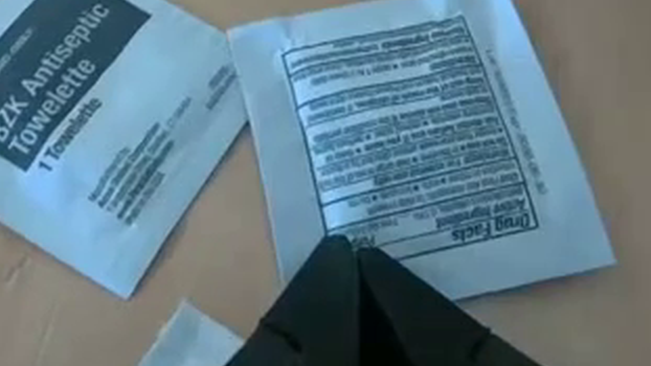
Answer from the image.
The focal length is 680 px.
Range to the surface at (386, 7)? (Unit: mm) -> 128 millimetres.
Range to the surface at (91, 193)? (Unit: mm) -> 114 millimetres.
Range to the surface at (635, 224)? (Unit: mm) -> 117 millimetres.
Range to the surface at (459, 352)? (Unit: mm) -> 72 millimetres.
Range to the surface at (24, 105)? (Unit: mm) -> 118 millimetres.
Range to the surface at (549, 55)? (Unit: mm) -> 127 millimetres.
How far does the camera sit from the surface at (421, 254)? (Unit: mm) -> 114 millimetres.
